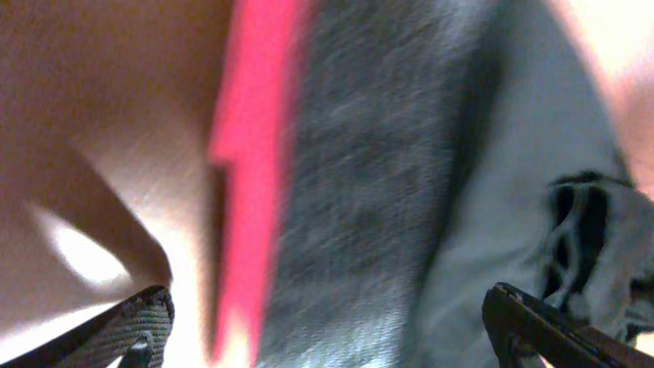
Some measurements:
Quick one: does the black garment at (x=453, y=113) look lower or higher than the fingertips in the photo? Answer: higher
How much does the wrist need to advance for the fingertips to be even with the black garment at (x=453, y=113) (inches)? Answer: 3.0 inches
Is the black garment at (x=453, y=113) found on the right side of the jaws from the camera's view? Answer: yes
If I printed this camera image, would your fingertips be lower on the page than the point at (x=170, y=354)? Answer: no
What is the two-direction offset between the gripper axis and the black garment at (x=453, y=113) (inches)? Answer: right by 2.2 inches; up by 1.4 inches
